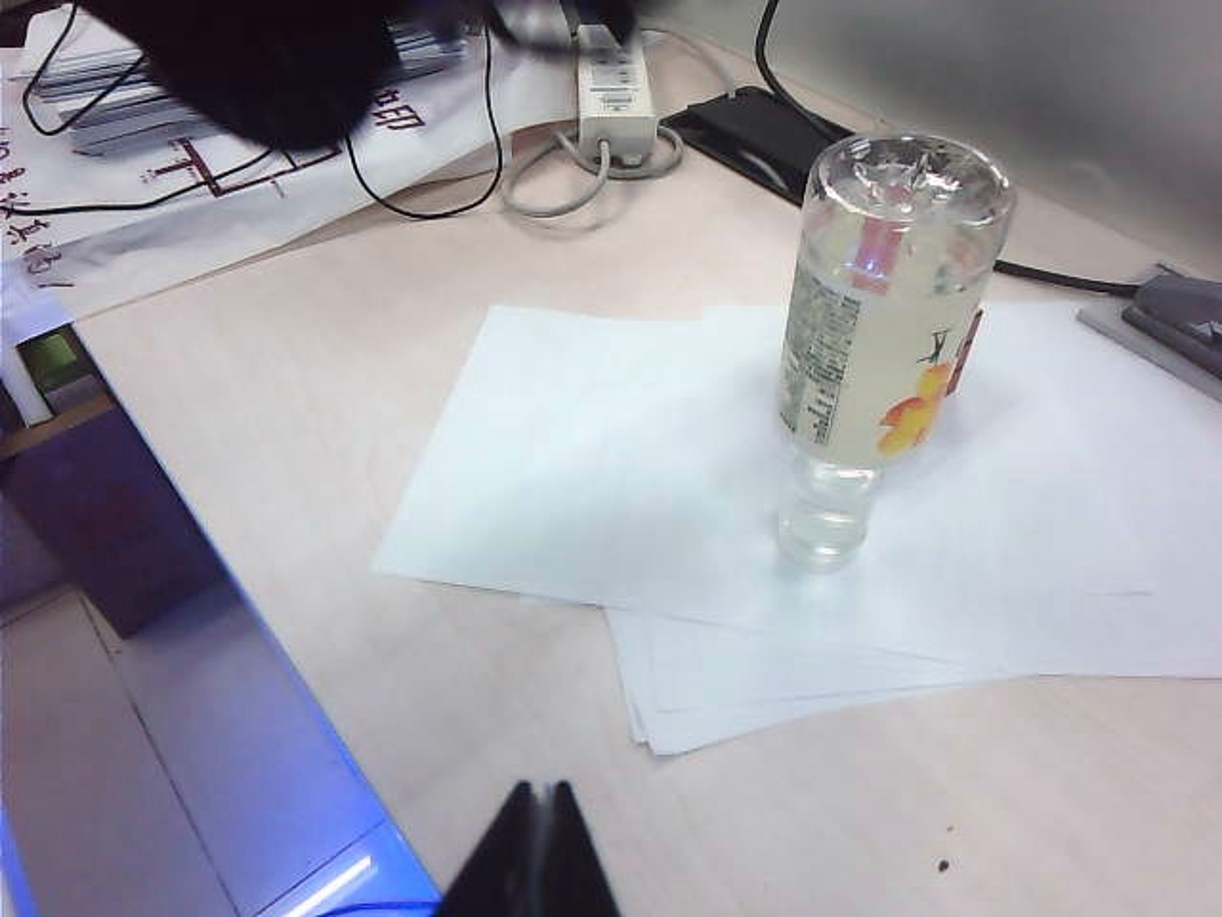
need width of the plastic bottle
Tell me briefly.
Somewhere near 0.063 m.
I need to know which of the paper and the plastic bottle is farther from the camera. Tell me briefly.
the paper
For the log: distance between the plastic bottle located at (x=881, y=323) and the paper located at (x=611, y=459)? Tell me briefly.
Estimated: 0.207 m.
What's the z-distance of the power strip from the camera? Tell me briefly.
0.673 m or so.
